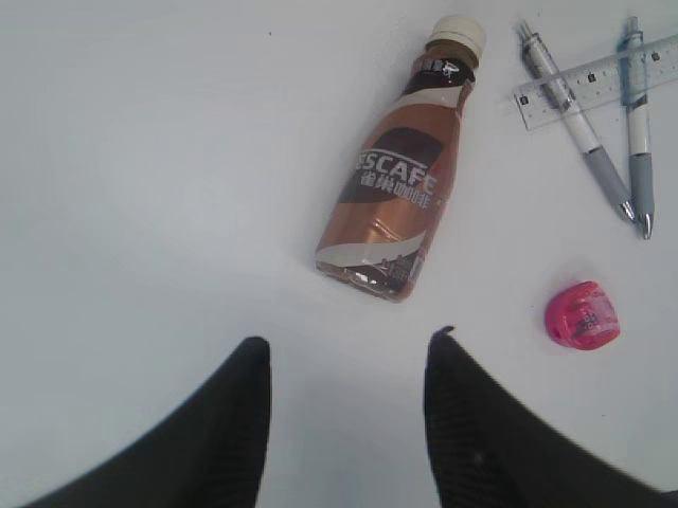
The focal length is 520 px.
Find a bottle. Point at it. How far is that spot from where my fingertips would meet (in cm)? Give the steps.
Where the fingertips would meet: at (349, 373), depth ≈ 12.0 cm
Bottle: at (379, 232), depth ≈ 26.3 cm
Ahead = object depth - fingertip depth = 26.3 - 12.0 = 14.3 cm
Right of the fingertips ≈ 1.8 cm
Down from the fingertips ≈ -3.4 cm
Straight-line distance = √(ahead² + right² + down²) = √(14.3² + 1.8² + (-3.4)²) = 14.8 cm
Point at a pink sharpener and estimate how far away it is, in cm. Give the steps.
Location: (583, 322)
Edges: (549, 335), (611, 304)
Size in the image = √((611 - 549)² + (335 - 304)²) = 69 px
Actual size ≈ 4.1 cm
Depth = focal length · actual size / size in the image = 520 · 4.1 / 69 = 30.9 cm
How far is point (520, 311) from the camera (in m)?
0.33
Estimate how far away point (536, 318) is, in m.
0.33
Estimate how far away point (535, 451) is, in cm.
7.4
